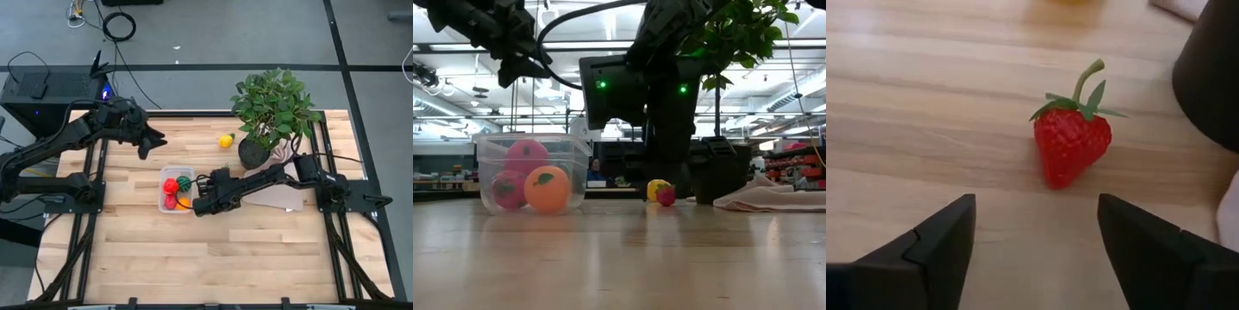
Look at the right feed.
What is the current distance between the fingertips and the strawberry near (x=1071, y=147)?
25 millimeters
